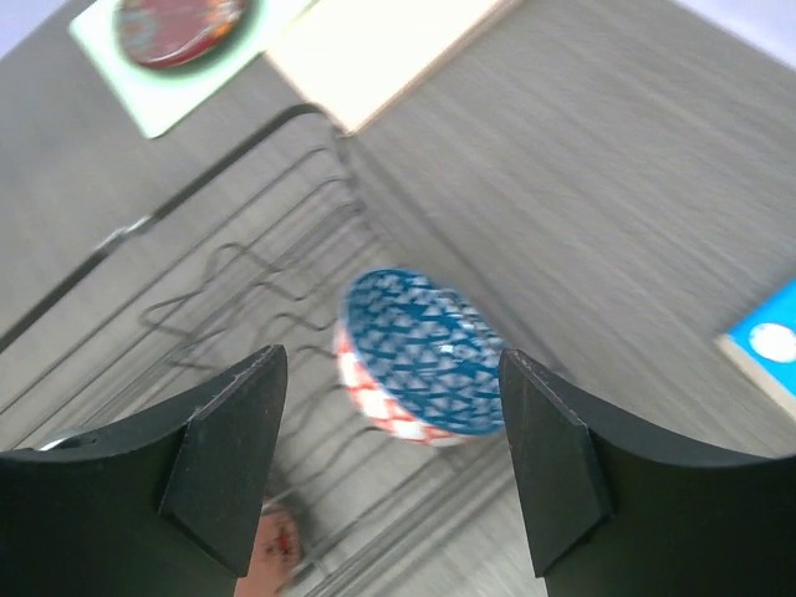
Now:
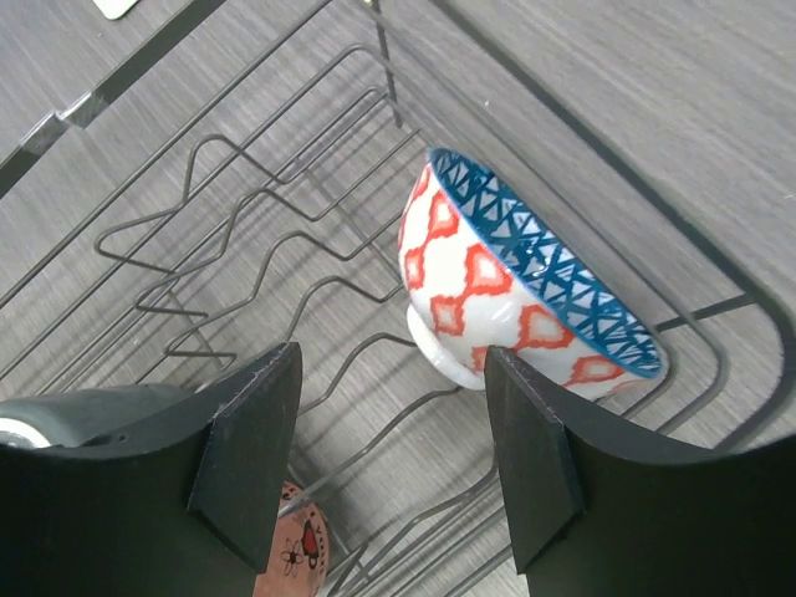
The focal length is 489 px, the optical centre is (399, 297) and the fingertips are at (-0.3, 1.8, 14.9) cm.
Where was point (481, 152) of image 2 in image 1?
[425, 250]
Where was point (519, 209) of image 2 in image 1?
[442, 296]
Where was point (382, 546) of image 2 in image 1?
[340, 550]
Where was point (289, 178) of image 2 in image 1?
[282, 267]
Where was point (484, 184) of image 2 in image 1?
[416, 281]
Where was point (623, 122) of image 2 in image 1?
[525, 232]
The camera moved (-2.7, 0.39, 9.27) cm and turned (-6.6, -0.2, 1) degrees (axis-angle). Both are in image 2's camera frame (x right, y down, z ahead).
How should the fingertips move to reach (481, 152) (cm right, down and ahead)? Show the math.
Match in image 1: (425, 250)
Lens distortion: small
Corrected for the turn = (425, 250) rotated by (6.6, 0.2, -1) degrees = (426, 192)
Parallax in x = 426 - 481 = -55 px
Pixels from centre = 426 - 399 = 27 px
Depth = (focal length * move right - pixels from centre * move ahead) / parallax = (489 * (-2.7) - 27 * 9.27) / (-55) = (-1320.3 - 250.29) / (-55) = -1570.59 / (-55) = 28.6 cm
Right of the camera = (x - centre x) * depth / focal length = (481 - 399) * 28.6 / 489 = 4.8 cm
Down from the camera = (y - centre y) * depth / focal length = (152 - 297) * 28.6 / 489 = -8.5 cm
From the fingertips = (right, down, depth) - fingertips = (4.8, -8.5, 28.6) - (-0.3, 1.8, 14.9) = (5.1, -10.3, 13.7) cm
Between the fingers? no
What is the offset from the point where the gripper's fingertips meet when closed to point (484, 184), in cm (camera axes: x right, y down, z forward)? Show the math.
Match in image 1: (416, 281)
Lens distortion: small
Corrected for the turn = (416, 281) rotated by (6.6, 0.2, -1) degrees = (417, 224)
Parallax in x = 417 - 484 = -67 px
Pixels from centre = 417 - 399 = 18 px
Depth = (focal length * move right - pixels from centre * move ahead) / parallax = (489 * (-2.7) - 18 * 9.27) / (-67) = (-1320.3 - 166.86) / (-67) = -1487.16 / (-67) = 22.2 cm
Right of the camera = (x - centre x) * depth / focal length = (484 - 399) * 22.2 / 489 = 3.9 cm
Down from the camera = (y - centre y) * depth / focal length = (184 - 297) * 22.2 / 489 = -5.1 cm
From the fingertips = (right, down, depth) - fingertips = (3.9, -5.1, 22.2) - (-0.3, 1.8, 14.9) = (4.2, -6.9, 7.3) cm
Between the fingers? no
